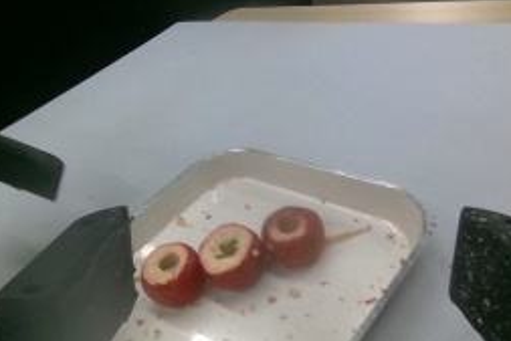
distance camera the fruit at (x=229, y=249)
Answer in inches. Roughly is fine. ~8in
will need to grip the fruit at (x=229, y=249), how wide is it
Answer in inches. Roughly is fine. ~1in
